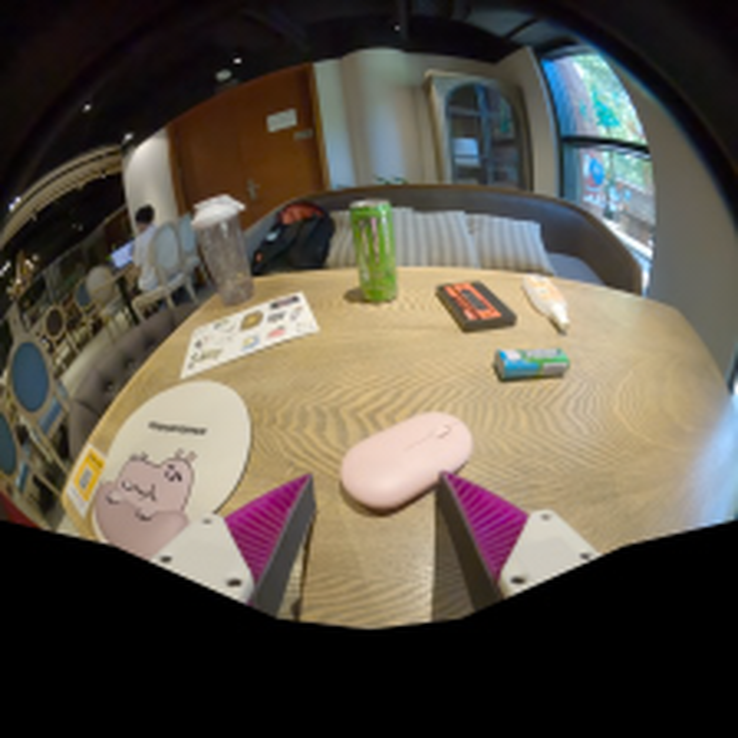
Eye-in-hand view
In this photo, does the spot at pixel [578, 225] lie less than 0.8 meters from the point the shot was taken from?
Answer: no
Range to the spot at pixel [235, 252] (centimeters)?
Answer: about 45.3 centimeters
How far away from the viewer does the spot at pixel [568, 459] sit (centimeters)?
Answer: about 19.0 centimeters
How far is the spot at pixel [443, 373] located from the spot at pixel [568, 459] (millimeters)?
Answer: about 154 millimeters
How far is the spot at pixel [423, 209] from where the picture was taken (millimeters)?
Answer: about 1274 millimeters
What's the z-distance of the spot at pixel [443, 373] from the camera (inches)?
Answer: about 11.5 inches
